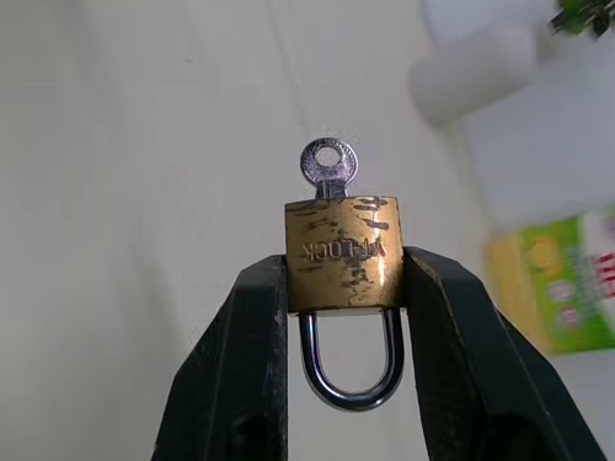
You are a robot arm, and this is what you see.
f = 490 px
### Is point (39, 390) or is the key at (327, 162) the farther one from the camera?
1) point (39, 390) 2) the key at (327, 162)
1

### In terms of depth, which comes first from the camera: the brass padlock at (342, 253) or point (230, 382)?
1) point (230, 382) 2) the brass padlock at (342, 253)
1

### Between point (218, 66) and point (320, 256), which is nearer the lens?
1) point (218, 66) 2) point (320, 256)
2

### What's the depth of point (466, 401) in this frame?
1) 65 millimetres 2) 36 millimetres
1

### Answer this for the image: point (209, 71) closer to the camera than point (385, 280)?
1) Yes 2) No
2

